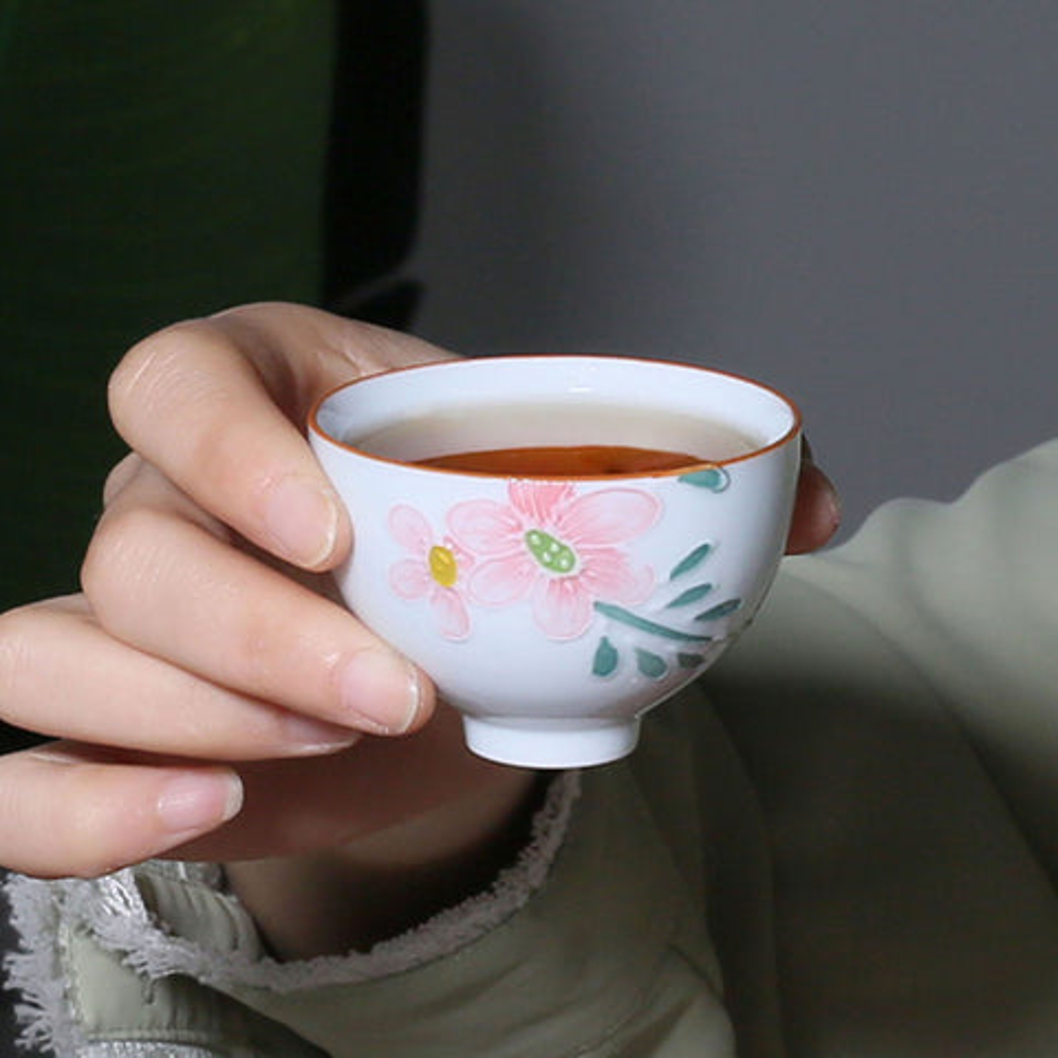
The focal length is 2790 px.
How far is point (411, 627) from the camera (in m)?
0.396
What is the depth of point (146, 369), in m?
0.440
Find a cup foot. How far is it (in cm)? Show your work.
Position in the image: (549, 741)
Edge pixels: (466, 737), (635, 741)
Span in pixels = sqrt((635 - 466)^2 + (741 - 737)^2) = 169 px
True span: about 2.5 cm
Distance = focal length * true span / span in pixels = 2790 * 2.5 / 169 = 41.3 cm
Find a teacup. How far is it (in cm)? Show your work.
Position in the image: (560, 532)
Edge pixels: (358, 536), (785, 532)
Span in pixels = sqrt((785 - 358)^2 + (536 - 532)^2) = 427 px
True span: about 6.0 cm
Distance = focal length * true span / span in pixels = 2790 * 6.0 / 427 = 39.2 cm
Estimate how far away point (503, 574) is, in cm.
38.3
